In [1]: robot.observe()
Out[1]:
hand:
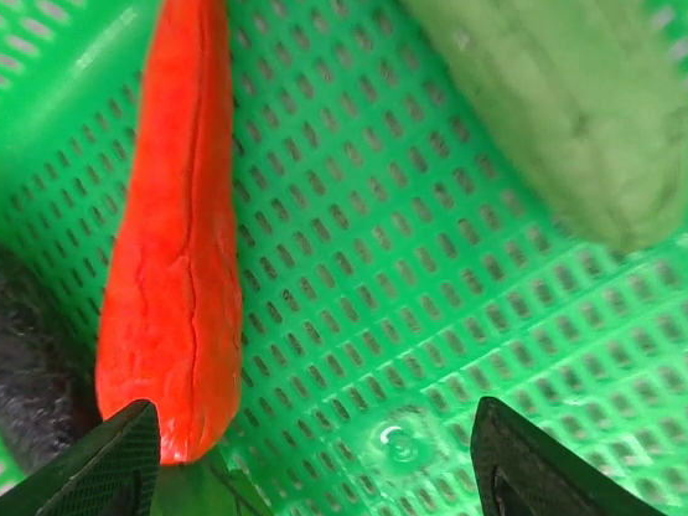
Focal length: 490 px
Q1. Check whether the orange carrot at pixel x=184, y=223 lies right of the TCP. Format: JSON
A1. {"value": false}

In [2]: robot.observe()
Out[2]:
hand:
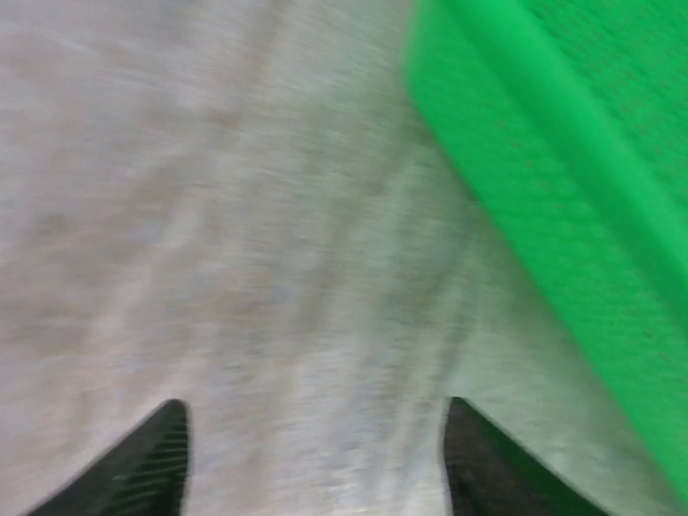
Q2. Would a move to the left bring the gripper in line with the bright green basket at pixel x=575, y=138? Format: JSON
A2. {"value": false}

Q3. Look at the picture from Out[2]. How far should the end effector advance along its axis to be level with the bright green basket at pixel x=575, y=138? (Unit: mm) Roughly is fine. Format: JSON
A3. {"value_mm": 33}

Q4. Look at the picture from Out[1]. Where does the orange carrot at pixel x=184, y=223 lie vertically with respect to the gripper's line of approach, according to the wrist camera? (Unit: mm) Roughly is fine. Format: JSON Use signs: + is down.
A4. {"down_mm": -26}

